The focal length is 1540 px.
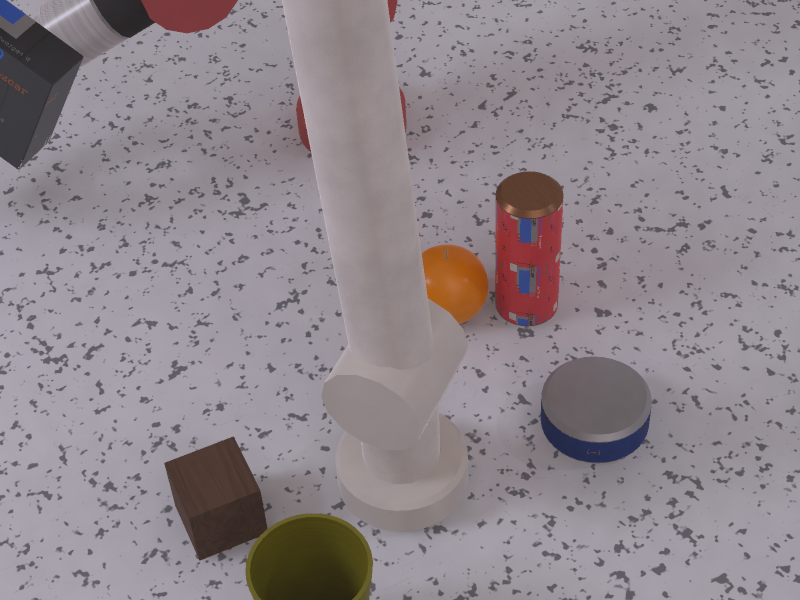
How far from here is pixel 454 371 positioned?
1089 millimetres

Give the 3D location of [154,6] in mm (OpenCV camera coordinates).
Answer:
(-192, -229, 1202)

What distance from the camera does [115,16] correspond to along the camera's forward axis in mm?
1225

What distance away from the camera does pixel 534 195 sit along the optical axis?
1.200 meters

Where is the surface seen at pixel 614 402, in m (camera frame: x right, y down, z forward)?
(0.165, 0.079, 1.183)

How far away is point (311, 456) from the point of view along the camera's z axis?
1.204 meters

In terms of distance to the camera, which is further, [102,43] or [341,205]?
[102,43]

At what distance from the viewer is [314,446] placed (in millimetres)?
1211

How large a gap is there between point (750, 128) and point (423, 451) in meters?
0.524

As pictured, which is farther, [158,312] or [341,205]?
[158,312]

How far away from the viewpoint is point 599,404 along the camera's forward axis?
1.183 meters

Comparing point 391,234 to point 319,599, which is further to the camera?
point 319,599

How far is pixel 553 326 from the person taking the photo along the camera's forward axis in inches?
50.60

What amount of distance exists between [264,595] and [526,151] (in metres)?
0.558

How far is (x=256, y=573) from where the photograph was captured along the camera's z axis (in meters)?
1.026

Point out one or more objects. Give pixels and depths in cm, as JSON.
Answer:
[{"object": "can", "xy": [595, 409], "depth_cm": 118.0}]

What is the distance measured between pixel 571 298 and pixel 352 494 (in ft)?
0.935

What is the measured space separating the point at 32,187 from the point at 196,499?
17.56 inches
